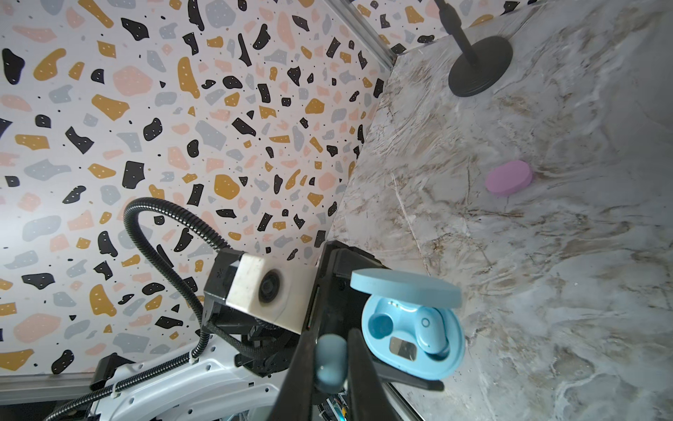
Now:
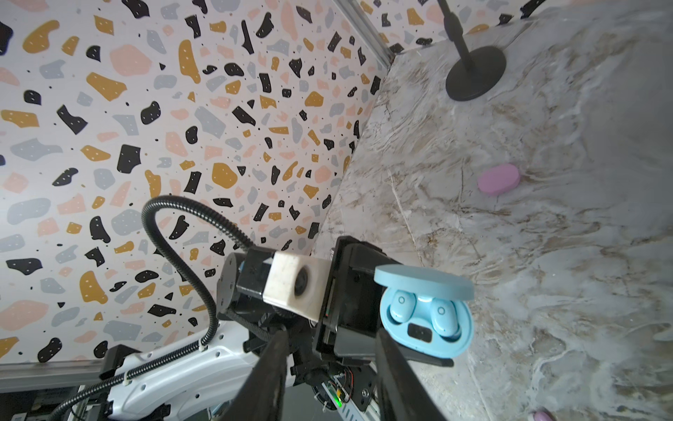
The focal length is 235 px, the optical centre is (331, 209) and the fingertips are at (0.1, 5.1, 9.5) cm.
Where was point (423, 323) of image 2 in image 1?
[406, 337]
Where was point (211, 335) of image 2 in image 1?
[202, 347]
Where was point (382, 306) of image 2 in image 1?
[364, 316]
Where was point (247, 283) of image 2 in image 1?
[213, 288]
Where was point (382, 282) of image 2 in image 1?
[358, 288]
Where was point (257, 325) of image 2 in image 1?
[247, 338]
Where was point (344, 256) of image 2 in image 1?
[330, 262]
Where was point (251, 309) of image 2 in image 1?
[236, 322]
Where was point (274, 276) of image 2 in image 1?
[238, 280]
